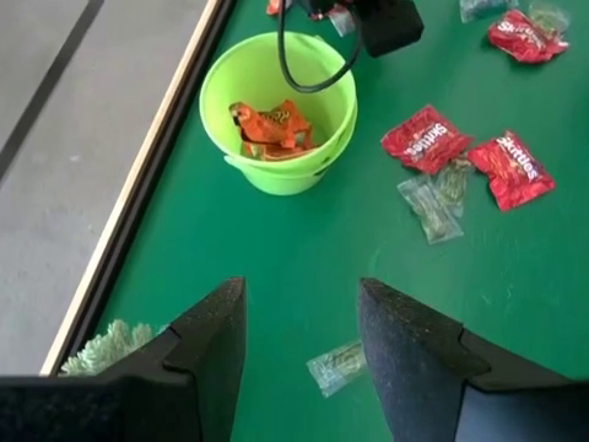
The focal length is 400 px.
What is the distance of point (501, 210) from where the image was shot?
0.446m

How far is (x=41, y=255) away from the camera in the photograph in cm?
135.7

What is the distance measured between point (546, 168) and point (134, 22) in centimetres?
175.1

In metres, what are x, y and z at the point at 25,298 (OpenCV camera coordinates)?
(-0.937, 0.271, 1.311)

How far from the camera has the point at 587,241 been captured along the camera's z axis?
16.99 inches

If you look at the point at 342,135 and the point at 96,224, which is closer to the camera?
the point at 342,135

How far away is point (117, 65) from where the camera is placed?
5.272 feet

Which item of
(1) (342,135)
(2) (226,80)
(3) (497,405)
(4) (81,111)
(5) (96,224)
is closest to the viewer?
(3) (497,405)

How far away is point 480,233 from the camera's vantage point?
17.31 inches

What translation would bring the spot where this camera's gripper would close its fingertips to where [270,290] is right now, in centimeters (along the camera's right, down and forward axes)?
(-2.9, 5.5, 32.2)

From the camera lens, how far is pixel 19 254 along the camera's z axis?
53.79 inches

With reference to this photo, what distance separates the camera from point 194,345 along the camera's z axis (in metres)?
0.066

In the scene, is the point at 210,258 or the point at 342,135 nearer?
the point at 342,135

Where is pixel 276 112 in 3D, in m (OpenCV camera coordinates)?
(-0.021, -0.124, 0.458)

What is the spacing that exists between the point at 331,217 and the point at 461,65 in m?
0.257

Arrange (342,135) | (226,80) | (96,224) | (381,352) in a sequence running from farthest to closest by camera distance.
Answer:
(96,224) > (226,80) > (342,135) > (381,352)

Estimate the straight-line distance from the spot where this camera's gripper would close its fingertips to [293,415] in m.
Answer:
0.331

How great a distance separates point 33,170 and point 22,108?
1.022ft

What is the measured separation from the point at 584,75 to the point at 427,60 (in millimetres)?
179

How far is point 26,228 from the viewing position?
4.580 ft

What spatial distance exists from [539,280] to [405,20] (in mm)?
306

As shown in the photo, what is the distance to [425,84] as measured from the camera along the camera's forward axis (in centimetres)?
50.3

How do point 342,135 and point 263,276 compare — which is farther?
point 263,276

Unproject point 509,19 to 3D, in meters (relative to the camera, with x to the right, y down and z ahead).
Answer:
(0.268, -0.252, 0.516)

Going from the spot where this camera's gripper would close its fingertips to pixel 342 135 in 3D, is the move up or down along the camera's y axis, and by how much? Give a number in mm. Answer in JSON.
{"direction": "up", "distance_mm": 100}

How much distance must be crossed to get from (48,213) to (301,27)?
1.288 meters

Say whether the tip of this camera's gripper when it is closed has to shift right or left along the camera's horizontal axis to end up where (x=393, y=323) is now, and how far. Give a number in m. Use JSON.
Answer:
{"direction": "right", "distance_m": 0.018}
